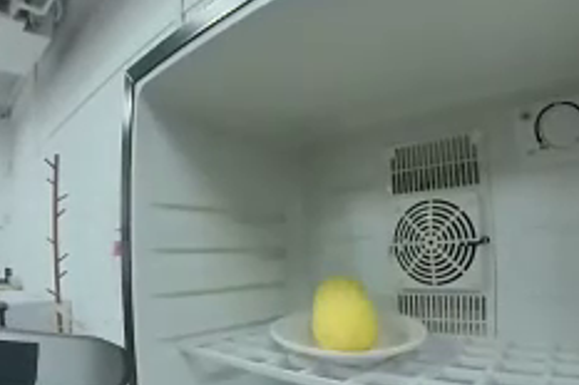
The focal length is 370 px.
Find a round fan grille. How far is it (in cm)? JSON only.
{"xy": [433, 242], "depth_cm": 33.1}
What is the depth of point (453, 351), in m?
0.26
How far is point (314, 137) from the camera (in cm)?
42.5
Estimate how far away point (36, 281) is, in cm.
299.0
